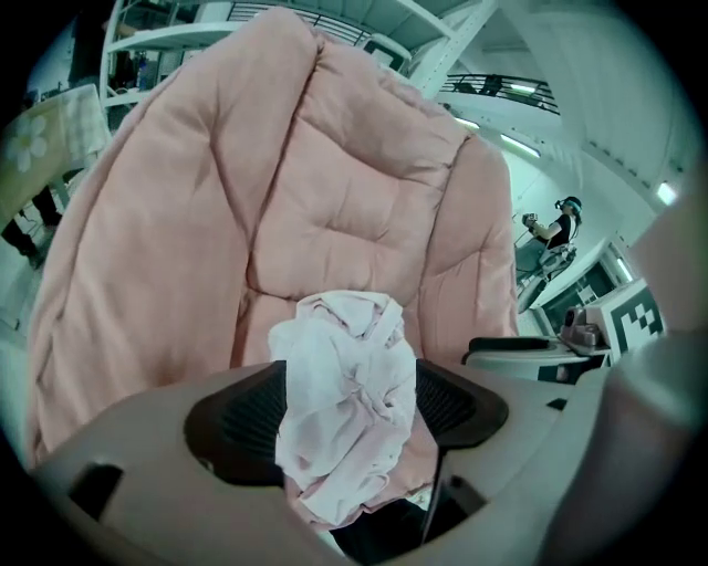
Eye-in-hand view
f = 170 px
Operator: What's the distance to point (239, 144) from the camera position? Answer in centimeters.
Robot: 14.0 cm
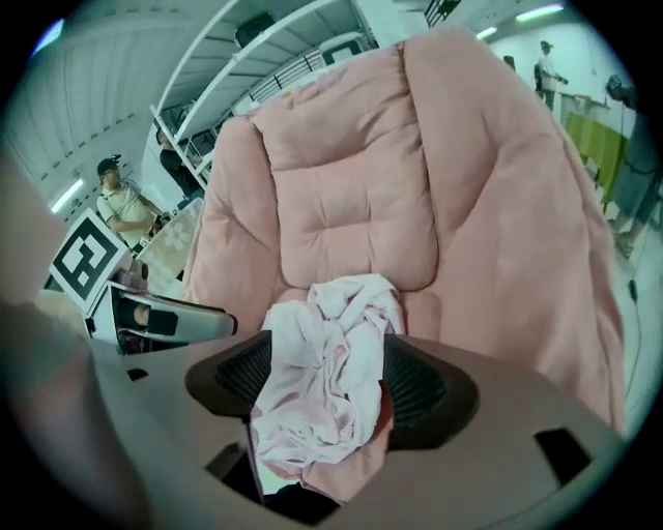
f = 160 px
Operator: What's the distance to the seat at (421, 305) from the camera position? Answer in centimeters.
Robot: 23.1 cm
